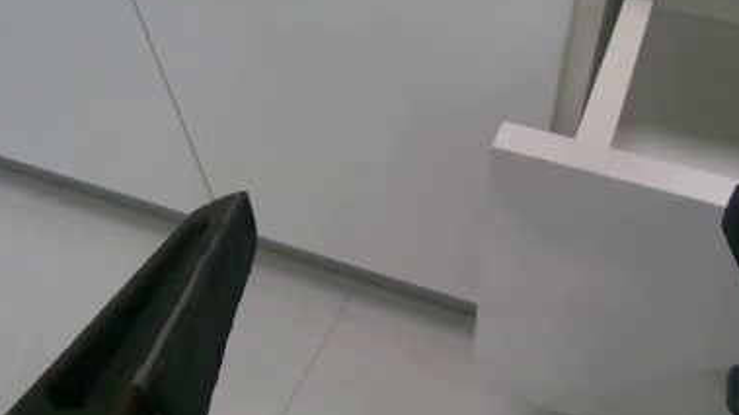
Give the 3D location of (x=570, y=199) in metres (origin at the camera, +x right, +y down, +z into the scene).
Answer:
(0.071, -0.003, 0.219)

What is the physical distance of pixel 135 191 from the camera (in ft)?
2.351

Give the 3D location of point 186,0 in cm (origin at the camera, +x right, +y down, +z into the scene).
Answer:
(-13.1, -14.9, 48.2)

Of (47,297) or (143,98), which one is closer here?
(143,98)

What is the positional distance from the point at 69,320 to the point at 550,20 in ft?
2.010

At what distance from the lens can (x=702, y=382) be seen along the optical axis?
269mm

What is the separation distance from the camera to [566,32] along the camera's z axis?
0.365 meters

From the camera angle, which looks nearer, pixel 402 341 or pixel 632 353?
pixel 632 353

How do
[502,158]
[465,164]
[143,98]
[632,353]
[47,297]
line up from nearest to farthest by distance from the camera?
[502,158] → [632,353] → [465,164] → [143,98] → [47,297]

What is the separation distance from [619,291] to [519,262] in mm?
42

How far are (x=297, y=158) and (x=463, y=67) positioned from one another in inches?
7.64

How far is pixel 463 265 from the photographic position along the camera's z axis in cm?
57.0

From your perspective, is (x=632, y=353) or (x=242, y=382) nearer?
(x=632, y=353)

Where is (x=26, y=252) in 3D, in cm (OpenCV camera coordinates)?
(-40.5, 5.5, 79.8)

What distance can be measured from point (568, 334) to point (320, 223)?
1.192 ft

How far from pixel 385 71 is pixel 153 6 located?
0.616 ft

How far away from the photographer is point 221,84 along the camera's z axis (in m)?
0.530

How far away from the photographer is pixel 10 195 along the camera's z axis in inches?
33.88

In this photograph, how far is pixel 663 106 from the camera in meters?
0.480

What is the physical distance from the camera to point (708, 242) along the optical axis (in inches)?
8.22

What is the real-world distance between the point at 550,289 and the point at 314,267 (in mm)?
488

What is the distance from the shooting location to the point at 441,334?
65.3 cm

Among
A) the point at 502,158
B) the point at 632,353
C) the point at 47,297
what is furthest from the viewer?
the point at 47,297
